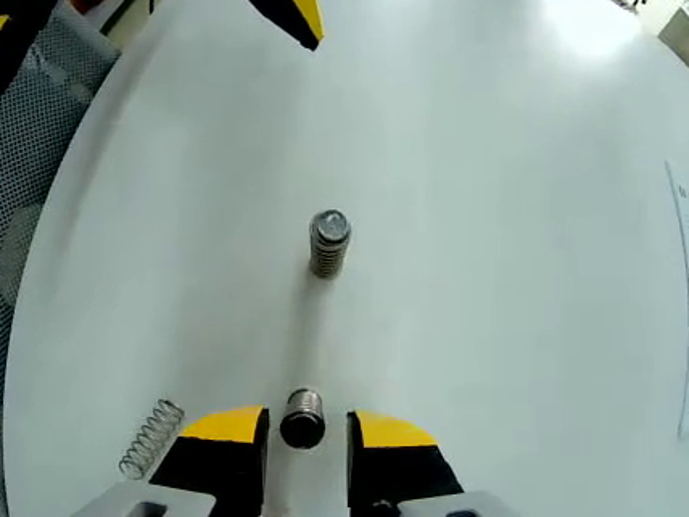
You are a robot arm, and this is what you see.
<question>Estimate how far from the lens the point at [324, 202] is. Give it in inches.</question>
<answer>about 7.5in</answer>
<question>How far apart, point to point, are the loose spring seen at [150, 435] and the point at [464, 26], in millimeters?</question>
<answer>about 394mm</answer>
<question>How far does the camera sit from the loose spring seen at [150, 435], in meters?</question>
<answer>about 0.144m</answer>
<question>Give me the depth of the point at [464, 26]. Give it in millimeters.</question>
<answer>about 250mm</answer>
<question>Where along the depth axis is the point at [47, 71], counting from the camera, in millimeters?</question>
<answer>about 165mm</answer>
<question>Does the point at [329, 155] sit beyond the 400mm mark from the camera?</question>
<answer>nope</answer>
